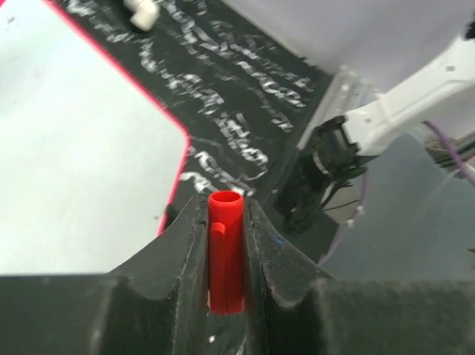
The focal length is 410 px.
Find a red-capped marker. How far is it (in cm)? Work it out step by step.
Location: (226, 201)
Edges: (225, 191), (225, 315)
Size in pixels = 315 − 191 = 124 px
Physical size ≈ 3.8 cm
Distance = focal length × physical size / size in pixels = 410 × 3.8 / 124 = 12.6 cm
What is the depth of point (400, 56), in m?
0.789
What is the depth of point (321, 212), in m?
0.675
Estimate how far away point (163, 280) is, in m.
0.074
